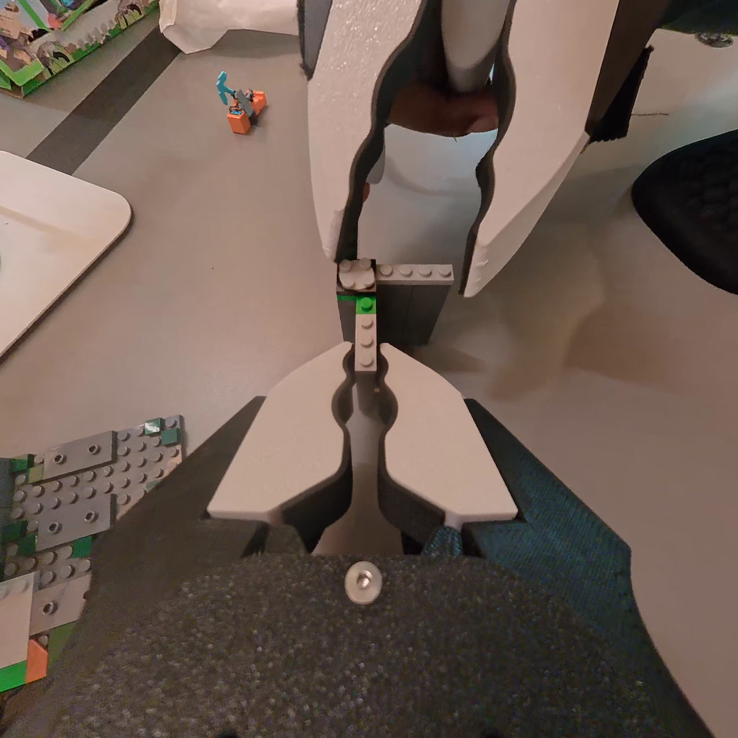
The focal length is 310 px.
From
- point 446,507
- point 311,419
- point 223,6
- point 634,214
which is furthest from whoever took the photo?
point 223,6

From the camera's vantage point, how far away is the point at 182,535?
0.191 feet

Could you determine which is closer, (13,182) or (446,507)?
(446,507)

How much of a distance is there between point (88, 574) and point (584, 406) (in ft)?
0.85

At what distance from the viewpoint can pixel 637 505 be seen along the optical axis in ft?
0.51

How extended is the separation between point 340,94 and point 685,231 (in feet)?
0.80

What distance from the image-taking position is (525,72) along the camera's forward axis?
3.47 inches

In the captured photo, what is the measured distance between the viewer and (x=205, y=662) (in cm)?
4.1

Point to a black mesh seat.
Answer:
(690, 207)

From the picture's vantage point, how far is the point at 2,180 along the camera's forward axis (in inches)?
9.26

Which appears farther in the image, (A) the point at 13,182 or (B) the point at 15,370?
(A) the point at 13,182

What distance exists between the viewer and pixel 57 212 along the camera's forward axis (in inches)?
8.80

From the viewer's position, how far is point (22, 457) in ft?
0.52

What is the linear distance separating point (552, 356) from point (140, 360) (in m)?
0.25

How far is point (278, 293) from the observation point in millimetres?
203

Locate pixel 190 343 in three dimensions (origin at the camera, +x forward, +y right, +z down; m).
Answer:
(0.190, -0.109, -0.015)

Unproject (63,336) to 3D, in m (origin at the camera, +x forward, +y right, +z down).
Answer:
(0.191, -0.188, -0.020)

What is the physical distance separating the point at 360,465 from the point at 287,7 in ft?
1.33

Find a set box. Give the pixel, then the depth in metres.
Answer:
(36, 44), 0.270 metres
